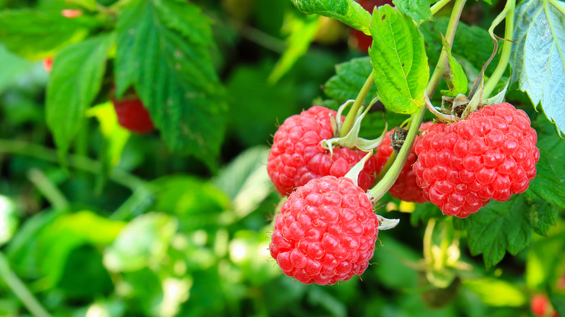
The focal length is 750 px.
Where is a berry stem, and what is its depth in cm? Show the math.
Position in the image: (356, 106)
Edges: (340, 137), (372, 73)
Span in pixels = √((372 - 340)² + (137 - 73)²) = 72 px
Real span ≈ 1.3 cm
Distance = focal length · real span / span in pixels = 750 · 1.3 / 72 = 13.5 cm
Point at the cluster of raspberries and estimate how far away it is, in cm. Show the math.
Position in the image: (428, 174)
Edges: (276, 218), (537, 137)
Span in pixels = √((537 - 276)² + (218 - 137)²) = 273 px
Real span ≈ 4.8 cm
Distance = focal length · real span / span in pixels = 750 · 4.8 / 273 = 13.2 cm
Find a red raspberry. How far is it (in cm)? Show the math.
Position in the image: (476, 159)
Edges: (419, 185), (534, 132)
Span in pixels = √((534 - 419)² + (185 - 132)²) = 127 px
Real span ≈ 2.2 cm
Distance = focal length · real span / span in pixels = 750 · 2.2 / 127 = 13.0 cm
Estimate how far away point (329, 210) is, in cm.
12.8
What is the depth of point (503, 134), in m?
0.129
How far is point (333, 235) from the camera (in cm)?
13.0
